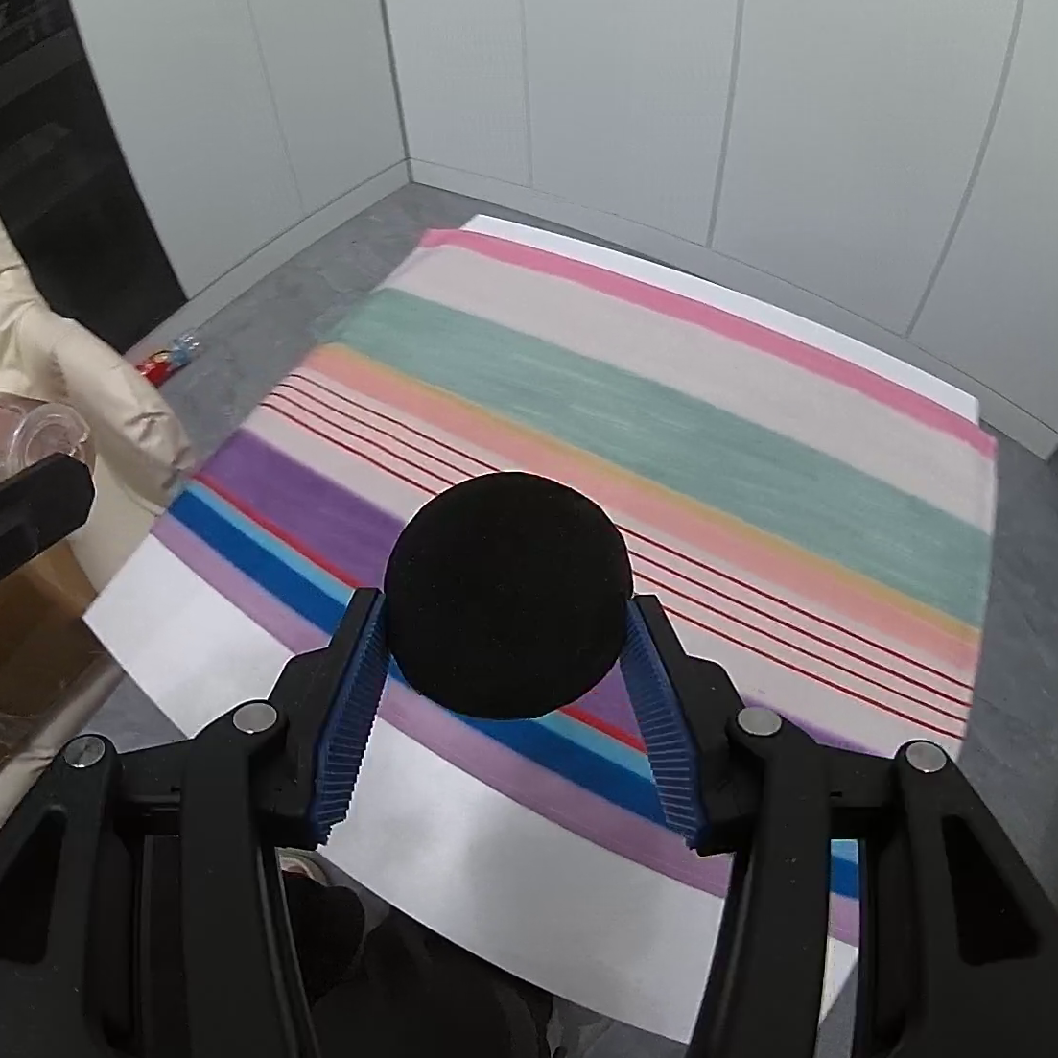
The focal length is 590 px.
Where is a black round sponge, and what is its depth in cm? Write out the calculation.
Position in the image: (509, 575)
Edges: (508, 472), (508, 717)
Size in the image = 717 - 472 = 245 px
Physical size ~ 5.1 cm
Depth = focal length * physical size / size in the image = 590 * 5.1 / 245 = 12.3 cm
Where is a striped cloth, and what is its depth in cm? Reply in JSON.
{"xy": [803, 509], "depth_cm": 36.8}
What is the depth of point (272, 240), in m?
1.337
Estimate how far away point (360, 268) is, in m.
1.357
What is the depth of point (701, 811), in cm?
6.1
